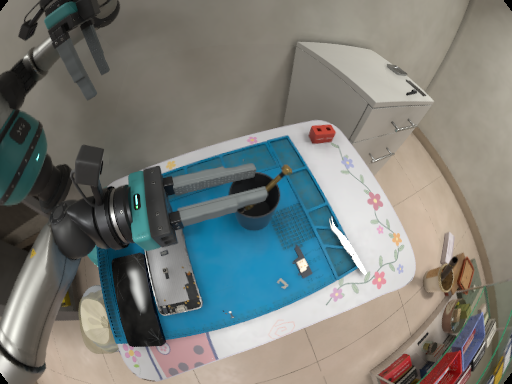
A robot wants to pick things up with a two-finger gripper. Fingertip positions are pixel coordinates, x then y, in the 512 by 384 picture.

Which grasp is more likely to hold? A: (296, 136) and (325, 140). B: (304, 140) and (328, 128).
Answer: B

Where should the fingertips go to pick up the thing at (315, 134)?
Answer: [[304, 138], [336, 135]]

